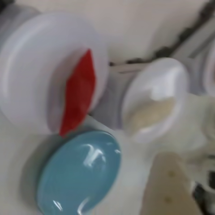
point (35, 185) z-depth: 324 millimetres.
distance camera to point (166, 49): 374 millimetres.
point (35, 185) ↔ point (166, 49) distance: 231 millimetres.
